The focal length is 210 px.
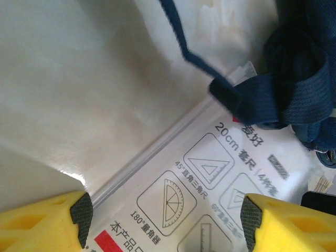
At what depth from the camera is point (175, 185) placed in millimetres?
119

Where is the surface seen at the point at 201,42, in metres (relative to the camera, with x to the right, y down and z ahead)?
(0.019, -0.045, 0.108)

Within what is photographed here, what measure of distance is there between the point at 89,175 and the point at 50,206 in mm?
21

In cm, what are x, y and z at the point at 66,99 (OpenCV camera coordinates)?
(-3.7, -1.1, 7.7)

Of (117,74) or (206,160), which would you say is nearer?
(117,74)

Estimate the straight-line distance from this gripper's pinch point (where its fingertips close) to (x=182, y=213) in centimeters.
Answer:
3.1

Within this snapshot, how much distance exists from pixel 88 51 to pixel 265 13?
0.388 ft

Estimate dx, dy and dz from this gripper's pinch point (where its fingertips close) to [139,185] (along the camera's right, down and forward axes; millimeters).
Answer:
(-15, -3, 19)

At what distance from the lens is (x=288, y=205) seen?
0.253ft

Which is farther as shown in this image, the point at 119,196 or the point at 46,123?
the point at 119,196

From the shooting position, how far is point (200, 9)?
0.330ft

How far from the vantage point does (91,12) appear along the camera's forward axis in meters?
0.072

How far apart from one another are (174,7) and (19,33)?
2.44 inches

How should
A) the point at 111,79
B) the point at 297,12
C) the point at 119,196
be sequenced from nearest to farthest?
1. the point at 111,79
2. the point at 119,196
3. the point at 297,12

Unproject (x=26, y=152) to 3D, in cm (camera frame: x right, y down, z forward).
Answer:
(-5.0, 0.9, 7.4)

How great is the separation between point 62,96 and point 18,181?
0.036 m

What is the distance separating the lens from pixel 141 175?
0.370ft

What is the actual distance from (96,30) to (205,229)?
0.119 metres

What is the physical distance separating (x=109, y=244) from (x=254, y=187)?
9.7 cm

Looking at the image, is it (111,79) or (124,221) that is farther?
(124,221)

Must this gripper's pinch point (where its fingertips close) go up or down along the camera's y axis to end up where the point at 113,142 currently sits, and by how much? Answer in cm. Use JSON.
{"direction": "up", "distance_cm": 2.8}

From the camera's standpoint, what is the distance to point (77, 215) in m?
0.080

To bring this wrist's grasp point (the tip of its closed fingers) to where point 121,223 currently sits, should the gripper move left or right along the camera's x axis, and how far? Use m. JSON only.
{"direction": "left", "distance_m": 0.023}

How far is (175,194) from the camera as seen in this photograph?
118mm

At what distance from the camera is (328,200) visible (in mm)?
143

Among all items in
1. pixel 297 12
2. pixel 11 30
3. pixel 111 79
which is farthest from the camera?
pixel 297 12

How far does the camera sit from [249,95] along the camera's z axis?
0.109 metres
